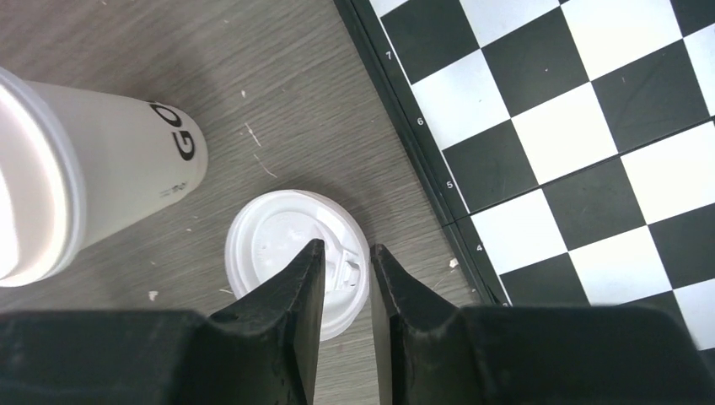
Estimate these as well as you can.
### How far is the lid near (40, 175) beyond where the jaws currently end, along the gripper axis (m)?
0.009 meters.

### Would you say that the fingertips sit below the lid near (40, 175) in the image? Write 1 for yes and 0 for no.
1.

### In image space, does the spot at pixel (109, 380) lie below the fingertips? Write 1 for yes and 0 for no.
1.

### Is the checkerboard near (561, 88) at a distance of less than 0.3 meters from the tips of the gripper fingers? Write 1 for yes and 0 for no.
1

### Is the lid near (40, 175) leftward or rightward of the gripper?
Left.

